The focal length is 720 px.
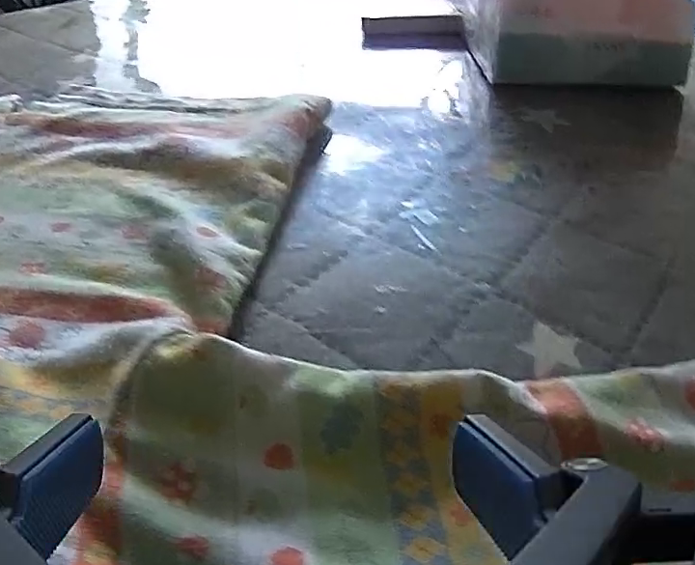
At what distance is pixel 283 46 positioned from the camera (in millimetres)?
421

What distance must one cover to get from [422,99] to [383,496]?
23.4 centimetres

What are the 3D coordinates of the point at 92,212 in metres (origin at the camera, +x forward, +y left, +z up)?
(0.277, 0.103, 0.028)

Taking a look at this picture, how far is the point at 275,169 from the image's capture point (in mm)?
285

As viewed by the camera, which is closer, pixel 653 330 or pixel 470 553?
pixel 470 553

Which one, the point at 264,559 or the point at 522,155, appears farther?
the point at 522,155

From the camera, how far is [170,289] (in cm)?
23.4

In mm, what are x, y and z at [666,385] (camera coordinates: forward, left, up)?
(197, -95, -31)

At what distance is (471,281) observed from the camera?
0.247m

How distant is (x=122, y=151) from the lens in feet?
1.034

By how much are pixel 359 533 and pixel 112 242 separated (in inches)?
5.85

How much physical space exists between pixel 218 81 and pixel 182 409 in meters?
0.247

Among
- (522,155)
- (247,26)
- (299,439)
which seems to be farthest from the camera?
(247,26)

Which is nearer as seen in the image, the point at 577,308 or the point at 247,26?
the point at 577,308

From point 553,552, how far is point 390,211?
0.215 m

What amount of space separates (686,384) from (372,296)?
108mm

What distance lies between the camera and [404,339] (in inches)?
8.90

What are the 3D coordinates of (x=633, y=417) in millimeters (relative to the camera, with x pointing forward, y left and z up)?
(187, -80, -38)

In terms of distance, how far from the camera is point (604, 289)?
243 mm

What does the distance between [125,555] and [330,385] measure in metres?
0.069

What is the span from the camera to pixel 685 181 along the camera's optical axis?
11.67 inches

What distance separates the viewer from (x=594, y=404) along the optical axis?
18.9 cm

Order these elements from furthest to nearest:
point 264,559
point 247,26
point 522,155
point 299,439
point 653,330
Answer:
point 247,26 → point 522,155 → point 653,330 → point 299,439 → point 264,559
